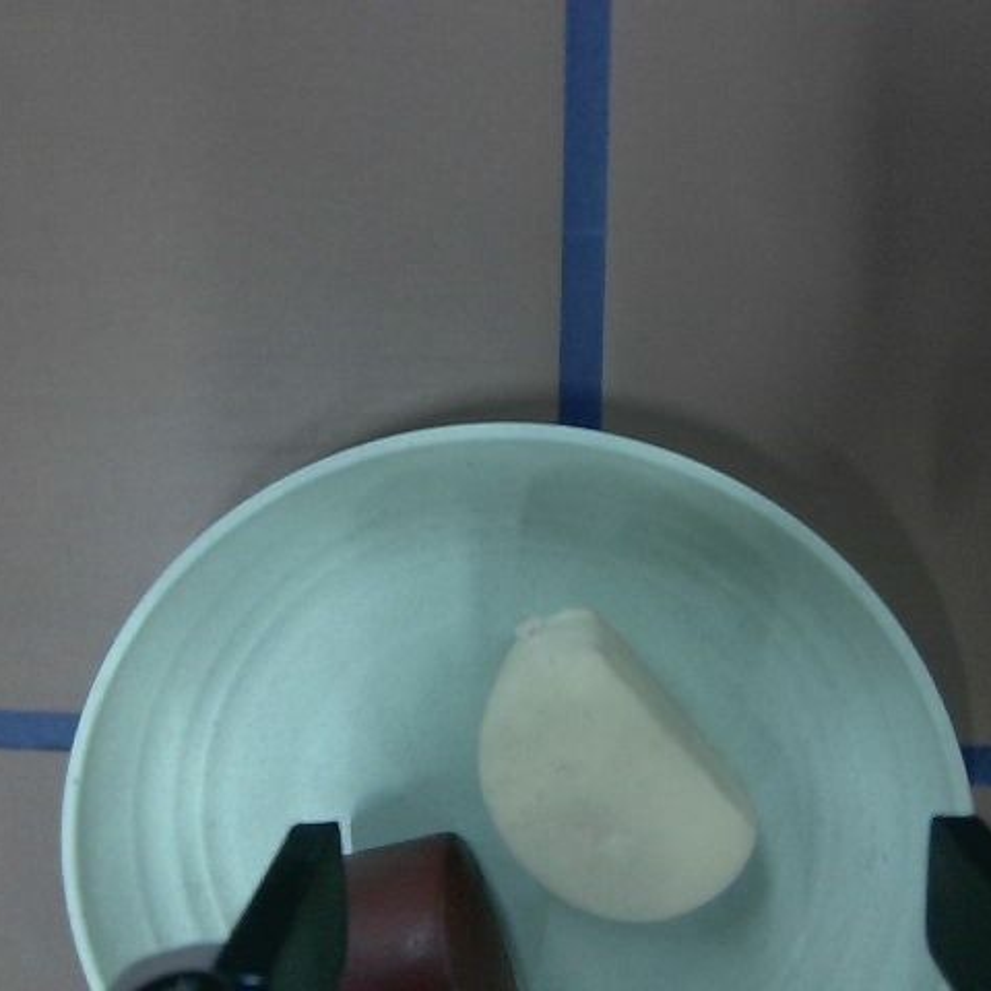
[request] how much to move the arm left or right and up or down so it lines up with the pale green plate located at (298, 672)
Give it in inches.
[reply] left 2.9 inches, up 0.4 inches
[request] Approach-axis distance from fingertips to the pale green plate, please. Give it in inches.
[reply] 2.7 inches
